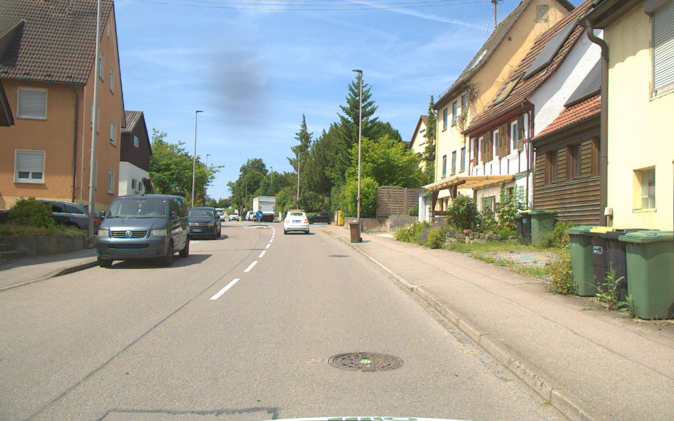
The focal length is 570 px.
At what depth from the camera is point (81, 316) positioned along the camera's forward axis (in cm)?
816

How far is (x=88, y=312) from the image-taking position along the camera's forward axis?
27.8 ft

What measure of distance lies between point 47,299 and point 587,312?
28.4 feet

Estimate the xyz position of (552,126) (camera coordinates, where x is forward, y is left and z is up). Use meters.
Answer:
(18.24, -6.75, 2.47)

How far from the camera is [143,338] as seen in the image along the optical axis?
269 inches

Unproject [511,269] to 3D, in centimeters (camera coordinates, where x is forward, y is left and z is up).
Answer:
(1253, -374, -131)

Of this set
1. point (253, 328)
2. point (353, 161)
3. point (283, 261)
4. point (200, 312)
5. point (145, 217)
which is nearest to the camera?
point (253, 328)

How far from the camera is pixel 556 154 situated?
17.7 metres

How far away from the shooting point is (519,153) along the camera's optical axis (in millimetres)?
20939

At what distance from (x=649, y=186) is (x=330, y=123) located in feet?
162

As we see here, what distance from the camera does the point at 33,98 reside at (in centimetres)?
2643

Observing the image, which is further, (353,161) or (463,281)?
(353,161)

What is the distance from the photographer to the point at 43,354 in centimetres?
608

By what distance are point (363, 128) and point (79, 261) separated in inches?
1485

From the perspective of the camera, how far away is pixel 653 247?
7.12m

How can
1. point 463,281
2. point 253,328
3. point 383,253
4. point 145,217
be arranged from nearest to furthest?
point 253,328 → point 463,281 → point 145,217 → point 383,253

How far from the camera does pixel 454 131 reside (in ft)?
96.8

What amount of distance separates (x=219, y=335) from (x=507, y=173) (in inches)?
645

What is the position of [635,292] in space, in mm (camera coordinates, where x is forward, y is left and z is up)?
(7409, -3833, -1062)

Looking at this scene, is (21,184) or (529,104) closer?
(529,104)

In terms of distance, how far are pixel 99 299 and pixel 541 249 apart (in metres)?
11.7

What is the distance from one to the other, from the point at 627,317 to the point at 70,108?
2607 centimetres
